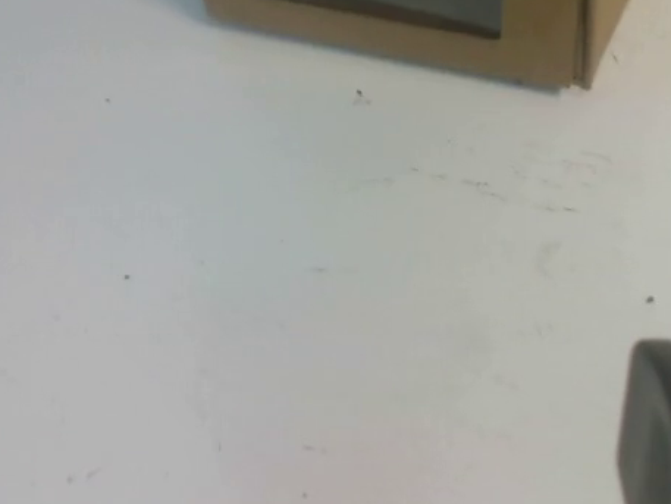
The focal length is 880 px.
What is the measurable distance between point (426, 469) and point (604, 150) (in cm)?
22.5

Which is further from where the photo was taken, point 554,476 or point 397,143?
point 397,143

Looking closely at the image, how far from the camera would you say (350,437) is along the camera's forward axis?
0.45 m

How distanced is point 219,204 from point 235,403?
0.14 meters

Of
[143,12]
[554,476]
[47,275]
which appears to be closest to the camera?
[554,476]

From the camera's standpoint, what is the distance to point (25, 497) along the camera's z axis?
1.529 ft

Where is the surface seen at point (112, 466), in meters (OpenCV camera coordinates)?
(-0.116, 0.112, 0.467)

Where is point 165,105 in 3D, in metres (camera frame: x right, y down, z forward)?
(-0.120, -0.103, 0.624)

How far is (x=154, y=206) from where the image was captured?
57.0 centimetres

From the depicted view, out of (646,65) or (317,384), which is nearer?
(317,384)

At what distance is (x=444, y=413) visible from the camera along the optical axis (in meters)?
0.45

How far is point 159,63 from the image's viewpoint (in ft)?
2.14

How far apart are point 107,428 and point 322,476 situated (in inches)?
4.83

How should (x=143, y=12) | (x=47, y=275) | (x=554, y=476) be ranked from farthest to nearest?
(x=143, y=12)
(x=47, y=275)
(x=554, y=476)

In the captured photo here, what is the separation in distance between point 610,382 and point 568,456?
4.5 cm

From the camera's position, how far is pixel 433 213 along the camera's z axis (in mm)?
527

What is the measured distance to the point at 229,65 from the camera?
25.08 inches

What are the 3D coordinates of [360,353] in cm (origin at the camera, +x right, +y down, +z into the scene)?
(1.3, 5.5, 48.0)

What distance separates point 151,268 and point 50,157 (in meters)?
0.13

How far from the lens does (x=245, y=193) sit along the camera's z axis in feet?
1.85

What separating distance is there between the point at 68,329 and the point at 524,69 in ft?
1.05

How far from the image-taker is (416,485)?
43.1 cm

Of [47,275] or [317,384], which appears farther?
[47,275]
